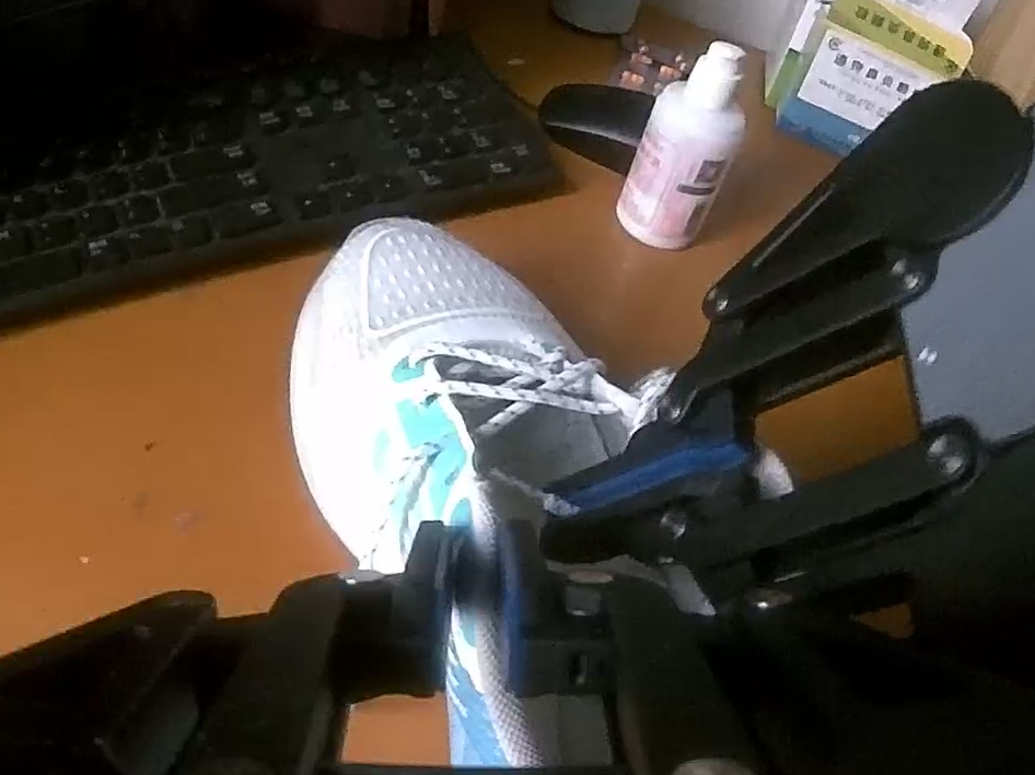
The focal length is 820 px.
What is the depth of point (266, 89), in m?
0.383
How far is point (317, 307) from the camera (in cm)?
28.1
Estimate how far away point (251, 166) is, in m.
0.354
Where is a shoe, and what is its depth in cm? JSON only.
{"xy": [441, 397], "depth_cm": 21.3}
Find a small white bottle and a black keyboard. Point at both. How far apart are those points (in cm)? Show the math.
Small white bottle: at (689, 145), depth ≈ 35.6 cm
Black keyboard: at (3, 209), depth ≈ 30.6 cm
Gap across the image ≈ 30.2 cm
Depth gap = 35.6 - 30.6 = 5.0 cm
Total distance = sqrt(gap across the image^2 + depth gap^2) = sqrt(30.2^2 + 5.0^2) = 30.6 cm
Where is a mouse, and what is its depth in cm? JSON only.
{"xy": [599, 120], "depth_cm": 43.2}
